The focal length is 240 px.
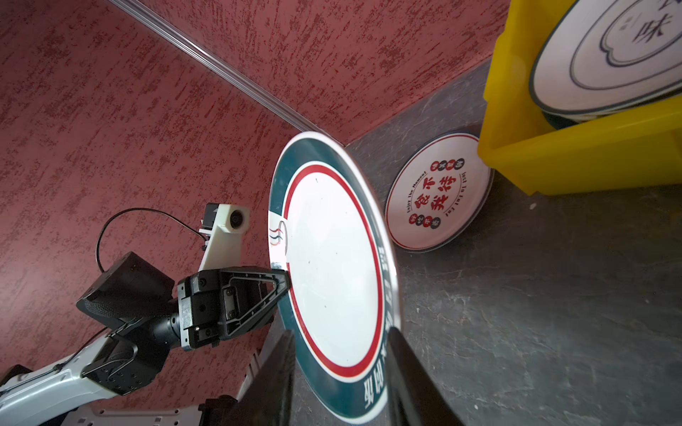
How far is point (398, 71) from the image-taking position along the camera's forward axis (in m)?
0.558

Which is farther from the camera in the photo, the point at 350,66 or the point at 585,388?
the point at 350,66

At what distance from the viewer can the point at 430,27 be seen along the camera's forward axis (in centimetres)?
44.6

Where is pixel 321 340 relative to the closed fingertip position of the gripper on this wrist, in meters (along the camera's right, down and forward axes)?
(-0.011, 0.048, 0.092)

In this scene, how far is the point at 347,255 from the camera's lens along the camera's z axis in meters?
0.154

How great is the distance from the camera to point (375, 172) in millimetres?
607

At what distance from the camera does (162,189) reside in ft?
2.280

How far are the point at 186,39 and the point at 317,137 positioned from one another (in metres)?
0.859

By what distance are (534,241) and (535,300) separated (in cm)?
5.6

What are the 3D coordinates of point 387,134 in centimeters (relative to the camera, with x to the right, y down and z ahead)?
(13.6, -18.4, 64.2)

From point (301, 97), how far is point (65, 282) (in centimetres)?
78.1

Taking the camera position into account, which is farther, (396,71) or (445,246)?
(396,71)

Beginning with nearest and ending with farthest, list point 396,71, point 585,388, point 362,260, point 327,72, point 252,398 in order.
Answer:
point 252,398 < point 362,260 < point 585,388 < point 396,71 < point 327,72

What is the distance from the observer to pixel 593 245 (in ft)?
0.682

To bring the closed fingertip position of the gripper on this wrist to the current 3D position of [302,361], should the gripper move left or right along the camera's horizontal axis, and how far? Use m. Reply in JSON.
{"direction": "left", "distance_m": 0.028}

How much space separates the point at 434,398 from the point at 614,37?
31.7 centimetres

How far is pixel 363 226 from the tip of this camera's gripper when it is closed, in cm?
5.7

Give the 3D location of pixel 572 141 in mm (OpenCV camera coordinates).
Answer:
(166, -44, 167)

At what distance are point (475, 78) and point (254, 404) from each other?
0.535 m

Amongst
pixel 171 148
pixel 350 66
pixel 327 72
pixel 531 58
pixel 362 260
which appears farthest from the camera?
pixel 171 148

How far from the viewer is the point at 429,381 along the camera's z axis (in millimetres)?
67

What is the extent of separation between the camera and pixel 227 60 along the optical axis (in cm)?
76.0

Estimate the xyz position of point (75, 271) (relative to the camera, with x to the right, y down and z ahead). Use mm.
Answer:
(-656, 150, 595)

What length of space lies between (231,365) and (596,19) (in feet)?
3.287

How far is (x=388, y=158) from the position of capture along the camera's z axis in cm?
58.0

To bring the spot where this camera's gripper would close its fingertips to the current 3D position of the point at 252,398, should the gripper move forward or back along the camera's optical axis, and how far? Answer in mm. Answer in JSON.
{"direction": "back", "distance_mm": 32}

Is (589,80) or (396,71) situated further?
(396,71)
